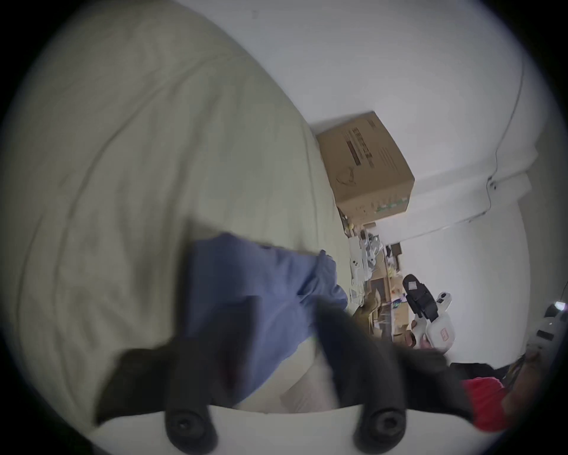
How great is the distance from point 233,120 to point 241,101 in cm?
10.3

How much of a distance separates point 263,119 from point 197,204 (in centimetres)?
34.6

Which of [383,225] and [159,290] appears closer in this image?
[159,290]

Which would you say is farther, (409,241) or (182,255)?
(409,241)

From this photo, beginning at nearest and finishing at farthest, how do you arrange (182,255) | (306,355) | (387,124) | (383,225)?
1. (182,255)
2. (306,355)
3. (387,124)
4. (383,225)

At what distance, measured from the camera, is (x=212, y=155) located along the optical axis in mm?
205

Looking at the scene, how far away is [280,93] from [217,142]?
27.78 inches

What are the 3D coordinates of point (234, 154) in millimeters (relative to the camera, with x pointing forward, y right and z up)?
(248, -81, 120)

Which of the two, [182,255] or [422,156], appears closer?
[182,255]

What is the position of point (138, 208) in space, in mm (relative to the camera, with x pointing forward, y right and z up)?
(109, -126, 17)

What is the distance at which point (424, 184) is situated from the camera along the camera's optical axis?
1812mm

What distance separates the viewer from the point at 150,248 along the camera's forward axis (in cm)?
11.3

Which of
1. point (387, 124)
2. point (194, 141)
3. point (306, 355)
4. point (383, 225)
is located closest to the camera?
point (194, 141)

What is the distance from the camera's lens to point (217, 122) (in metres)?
0.228

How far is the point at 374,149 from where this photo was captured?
87.7 cm

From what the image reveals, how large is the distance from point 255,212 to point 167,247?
15.1cm

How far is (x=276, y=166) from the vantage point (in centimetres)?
37.0

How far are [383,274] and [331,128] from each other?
167.8 cm

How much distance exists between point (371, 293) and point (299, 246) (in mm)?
1913

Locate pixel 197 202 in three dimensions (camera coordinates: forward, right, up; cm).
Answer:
(17.0, -9.6, 2.8)

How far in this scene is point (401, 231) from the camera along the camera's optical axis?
8.525 feet

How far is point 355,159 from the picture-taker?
93.3 centimetres

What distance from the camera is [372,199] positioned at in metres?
0.912
